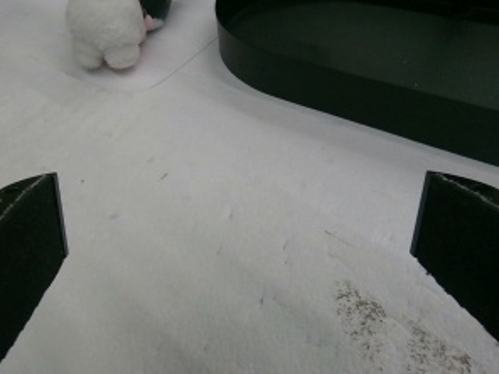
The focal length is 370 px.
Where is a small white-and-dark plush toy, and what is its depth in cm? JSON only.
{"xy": [105, 14], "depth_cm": 22.7}
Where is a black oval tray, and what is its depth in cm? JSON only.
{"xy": [413, 51], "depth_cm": 23.8}
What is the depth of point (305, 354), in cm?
12.9
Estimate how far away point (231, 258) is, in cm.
15.6
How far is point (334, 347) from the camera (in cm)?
12.9
